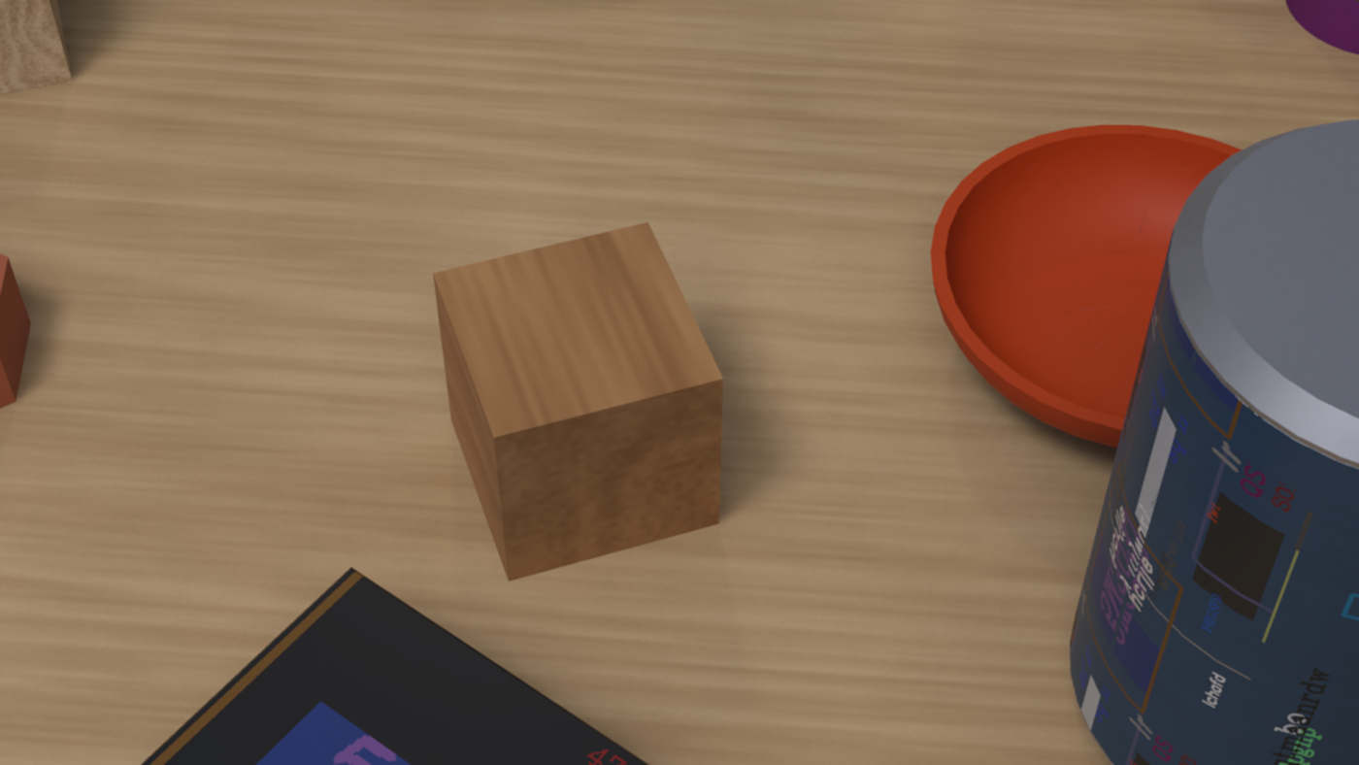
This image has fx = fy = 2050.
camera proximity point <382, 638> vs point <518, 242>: Point <382, 638>.
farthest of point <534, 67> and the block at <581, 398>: Point <534, 67>.
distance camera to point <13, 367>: 423 mm.
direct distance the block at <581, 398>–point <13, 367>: 132 mm.
